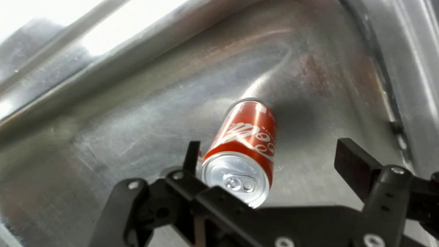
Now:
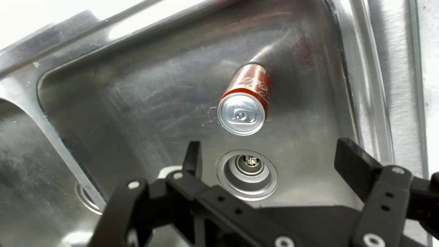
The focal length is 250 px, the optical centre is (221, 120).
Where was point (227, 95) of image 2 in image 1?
[211, 156]
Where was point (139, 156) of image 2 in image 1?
hidden
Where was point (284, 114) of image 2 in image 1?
[298, 160]
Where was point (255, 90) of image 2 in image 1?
[250, 144]
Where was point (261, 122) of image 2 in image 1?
[265, 190]
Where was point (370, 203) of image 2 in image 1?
on the gripper
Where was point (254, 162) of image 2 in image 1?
hidden
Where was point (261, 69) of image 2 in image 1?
[259, 107]
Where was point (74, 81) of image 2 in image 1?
[22, 146]
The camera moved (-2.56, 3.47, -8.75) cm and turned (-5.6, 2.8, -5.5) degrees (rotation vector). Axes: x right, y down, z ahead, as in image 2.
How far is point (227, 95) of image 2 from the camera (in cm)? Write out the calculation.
Match in image 1: (211, 156)
Lens distortion: small
Without the rotation = (211, 156) rotated by (5.6, -2.8, 5.5) degrees = (197, 130)
Parallax in y = 130 - 95 = 35 px
Pixels from centre = 130 - 120 = 10 px
Depth = (focal length * move down - pixels from centre * move ahead) / parallax = (250 * 3.47 - 10 * (-8.75)) / 35 = (867.5 - (-87.5)) / 35 = 955 / 35 = 27.3 cm
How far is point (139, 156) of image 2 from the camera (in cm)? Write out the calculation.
Match in image 1: hidden, so can't triangulate
Depth by eye: about 46.4 cm
